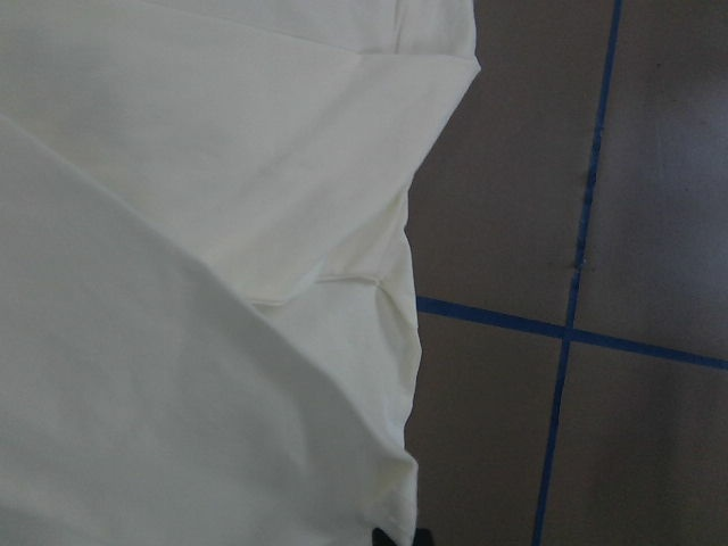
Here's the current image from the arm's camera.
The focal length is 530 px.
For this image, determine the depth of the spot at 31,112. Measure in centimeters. 22.7 cm
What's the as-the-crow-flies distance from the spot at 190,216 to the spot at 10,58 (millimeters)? 98 mm
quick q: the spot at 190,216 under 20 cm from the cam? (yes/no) no
